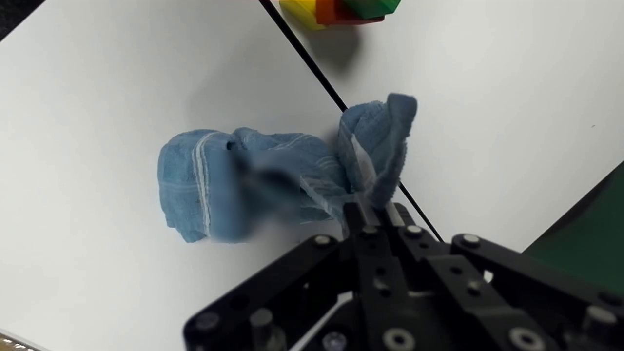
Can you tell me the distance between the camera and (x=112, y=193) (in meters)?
0.394

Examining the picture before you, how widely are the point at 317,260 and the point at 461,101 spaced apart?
0.452 metres

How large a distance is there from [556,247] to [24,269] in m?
1.234

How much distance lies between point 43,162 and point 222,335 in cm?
38.3

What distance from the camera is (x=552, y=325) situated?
10.4 cm

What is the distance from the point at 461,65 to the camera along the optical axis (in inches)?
18.62

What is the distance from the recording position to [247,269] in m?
0.481

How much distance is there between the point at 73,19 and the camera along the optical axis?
0.332 m

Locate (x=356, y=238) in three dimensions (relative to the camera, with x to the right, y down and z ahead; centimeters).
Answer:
(1.5, 2.2, 12.6)

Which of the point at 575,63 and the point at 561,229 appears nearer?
the point at 575,63

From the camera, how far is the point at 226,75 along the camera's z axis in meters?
0.385

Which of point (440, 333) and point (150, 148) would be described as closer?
point (440, 333)

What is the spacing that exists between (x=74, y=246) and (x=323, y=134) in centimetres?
31.4

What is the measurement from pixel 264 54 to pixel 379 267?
33.5cm

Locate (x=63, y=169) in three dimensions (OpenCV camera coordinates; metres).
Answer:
(-0.260, -0.008, 0.373)

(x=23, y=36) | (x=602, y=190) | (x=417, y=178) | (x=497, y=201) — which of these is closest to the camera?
(x=23, y=36)

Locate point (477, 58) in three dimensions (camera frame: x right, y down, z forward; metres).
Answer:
(0.221, -0.158, 0.477)

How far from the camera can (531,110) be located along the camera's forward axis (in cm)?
54.0

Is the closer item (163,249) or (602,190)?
(163,249)

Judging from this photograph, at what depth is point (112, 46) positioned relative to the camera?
1.140ft

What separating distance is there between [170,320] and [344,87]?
0.376 metres

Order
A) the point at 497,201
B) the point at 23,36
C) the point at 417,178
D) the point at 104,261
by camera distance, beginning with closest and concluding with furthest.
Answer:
the point at 23,36 < the point at 104,261 < the point at 417,178 < the point at 497,201

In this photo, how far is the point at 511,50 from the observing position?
1.611ft
